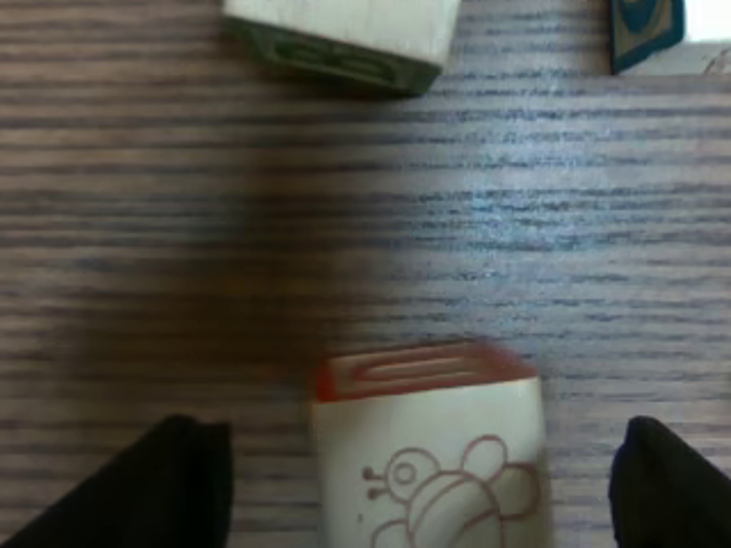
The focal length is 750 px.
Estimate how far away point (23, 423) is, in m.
0.124
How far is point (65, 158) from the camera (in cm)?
12.5
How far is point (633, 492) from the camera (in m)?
0.087
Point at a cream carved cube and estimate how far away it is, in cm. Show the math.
Position in the image: (428, 412)
Edges: (323, 489), (546, 469)
Size in the image = √((546 - 323)² + (489 - 469)²) = 224 px
True size ≈ 2.6 cm
Depth = focal length × true size / size in the image = 750 × 2.6 / 224 = 8.7 cm
